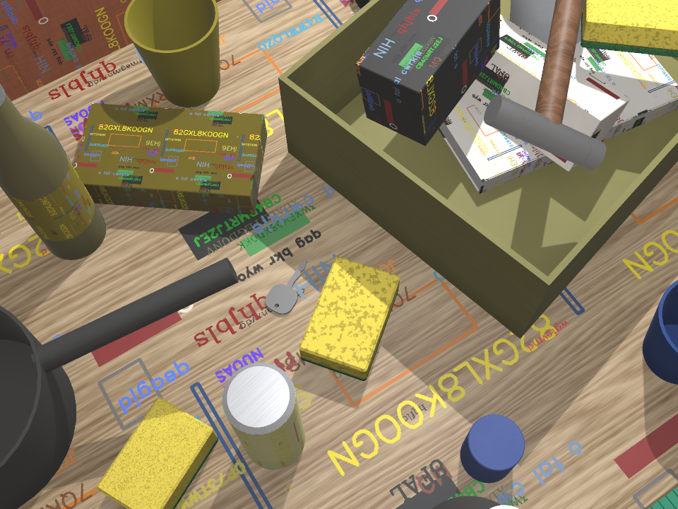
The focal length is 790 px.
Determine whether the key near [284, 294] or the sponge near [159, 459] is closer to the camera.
The sponge
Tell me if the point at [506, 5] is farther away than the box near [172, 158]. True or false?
True
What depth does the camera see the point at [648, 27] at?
720 mm
